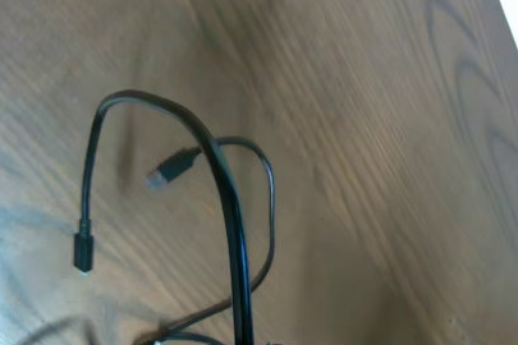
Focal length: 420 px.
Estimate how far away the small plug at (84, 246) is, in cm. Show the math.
Real size ≈ 4.1 cm
Edge pixels: (84, 220), (84, 272)
Size in pixels = 272 − 220 = 52 px
Depth = focal length × real size / size in pixels = 420 × 4.1 / 52 = 33.1 cm
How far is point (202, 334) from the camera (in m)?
0.383
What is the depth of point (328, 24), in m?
0.395
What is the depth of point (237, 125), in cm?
36.8
